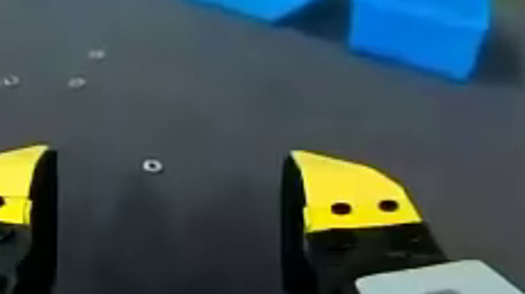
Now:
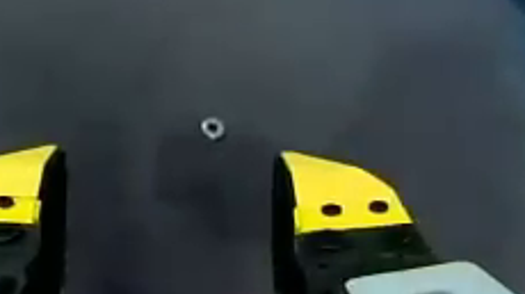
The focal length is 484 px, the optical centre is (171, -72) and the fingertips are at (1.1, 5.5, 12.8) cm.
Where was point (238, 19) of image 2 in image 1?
[124, 105]
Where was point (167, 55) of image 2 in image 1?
[89, 140]
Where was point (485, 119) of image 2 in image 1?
[340, 98]
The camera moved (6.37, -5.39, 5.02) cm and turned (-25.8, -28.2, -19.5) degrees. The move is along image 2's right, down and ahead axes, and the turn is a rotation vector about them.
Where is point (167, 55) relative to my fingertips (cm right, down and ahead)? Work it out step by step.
Match in image 1: (89, 140)
Lens distortion: too large to triangulate
Depth: about 20.1 cm
Right of the camera = (x - centre x) * depth / focal length = (167 - 171) * 20.1 / 484 = -0.2 cm
Down from the camera = (y - centre y) * depth / focal length = (55 - (-72)) * 20.1 / 484 = 5.3 cm
From the fingertips = (right, down, depth) - fingertips = (-0.2, 5.3, 20.1) - (1.1, 5.5, 12.8) = (-1.3, -0.2, 7.3) cm
Between the fingers? no
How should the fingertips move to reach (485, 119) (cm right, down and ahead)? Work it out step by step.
Match in image 1: (340, 98)
Lens distortion: too large to triangulate
Depth: about 19.8 cm
Right of the camera: about 16.2 cm
Down from the camera: about 9.9 cm
From the fingertips = (right, down, depth) - fingertips = (16.2, 9.9, 19.8) - (1.1, 5.5, 12.8) = (15.1, 4.4, 7.0) cm
Between the fingers? no
